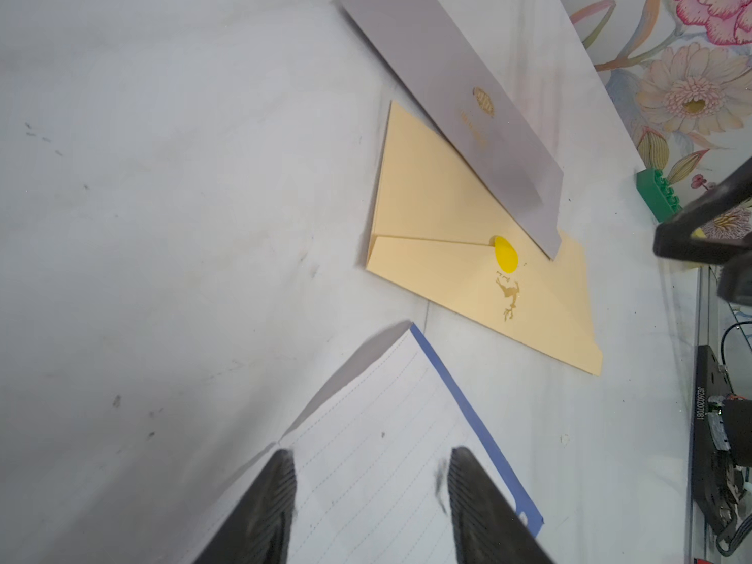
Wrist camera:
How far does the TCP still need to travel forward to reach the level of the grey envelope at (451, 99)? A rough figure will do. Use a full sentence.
Along where the gripper points, the separation between its tips and the grey envelope at (451, 99) is 0.21 metres.

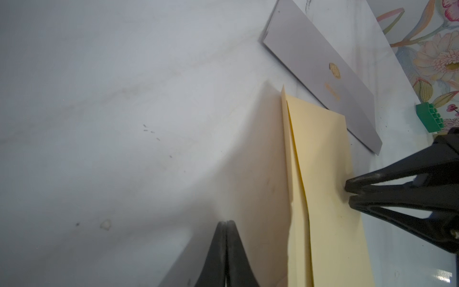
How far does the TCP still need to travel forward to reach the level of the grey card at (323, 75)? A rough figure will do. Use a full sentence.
Along where the gripper points, the separation between its tips and the grey card at (323, 75) is 0.16 metres.

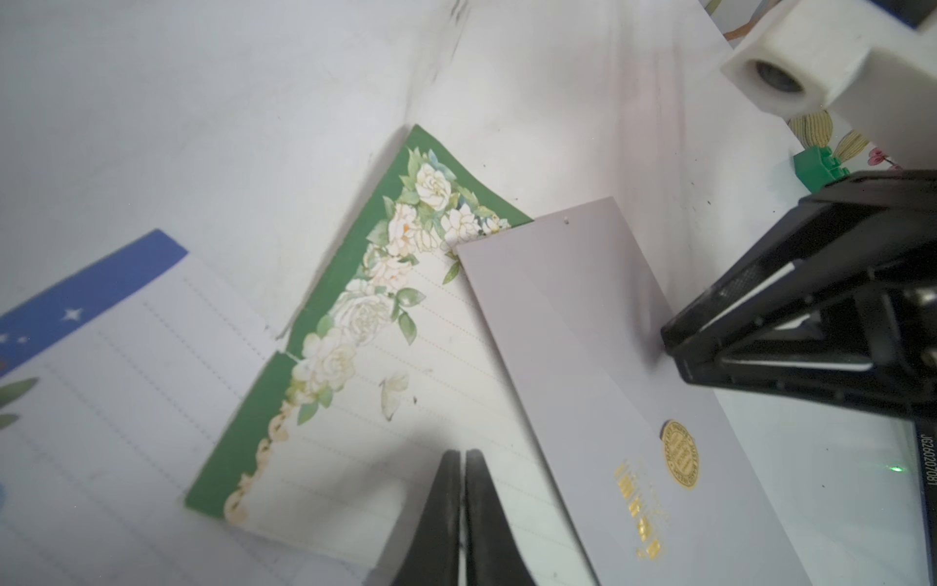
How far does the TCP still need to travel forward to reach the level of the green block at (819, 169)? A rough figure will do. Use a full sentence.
Along where the gripper points, the separation between its tips and the green block at (819, 169) is 0.27 metres.

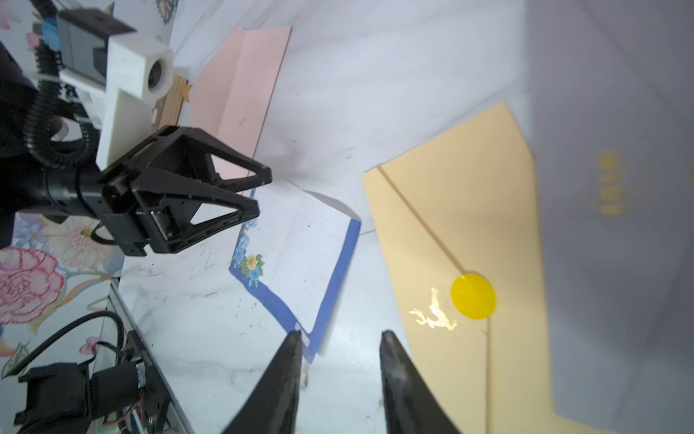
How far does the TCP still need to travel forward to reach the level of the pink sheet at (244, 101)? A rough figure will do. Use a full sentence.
Along where the gripper points, the separation between its tips and the pink sheet at (244, 101) is 0.30 metres.

